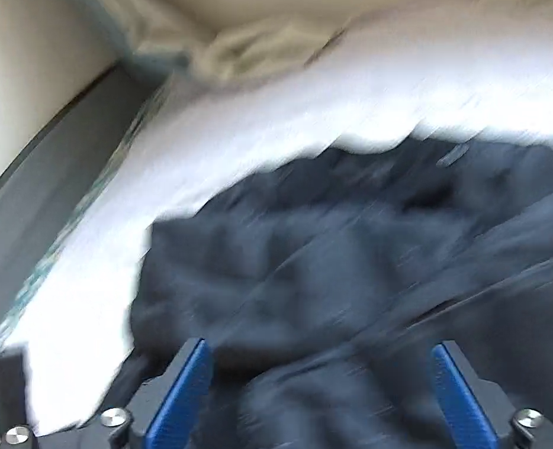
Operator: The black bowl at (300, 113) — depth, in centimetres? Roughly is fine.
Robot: black bowl not visible
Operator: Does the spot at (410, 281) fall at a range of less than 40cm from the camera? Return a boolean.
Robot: true
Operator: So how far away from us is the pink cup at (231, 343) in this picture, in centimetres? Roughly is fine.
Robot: no pink cup visible
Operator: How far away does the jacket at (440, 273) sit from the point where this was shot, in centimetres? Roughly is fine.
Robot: 20
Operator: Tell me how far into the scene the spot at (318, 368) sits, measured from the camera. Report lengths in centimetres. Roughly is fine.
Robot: 22
